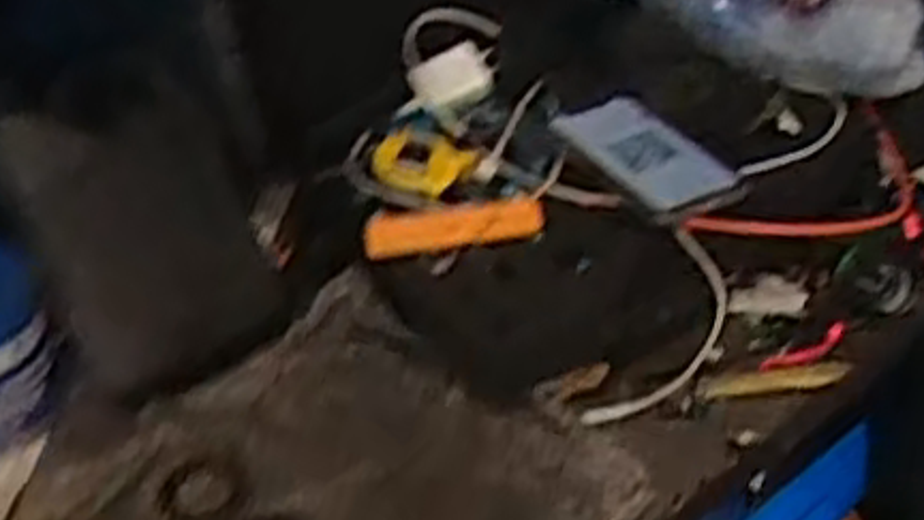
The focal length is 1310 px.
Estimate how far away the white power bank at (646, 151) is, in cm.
87.5
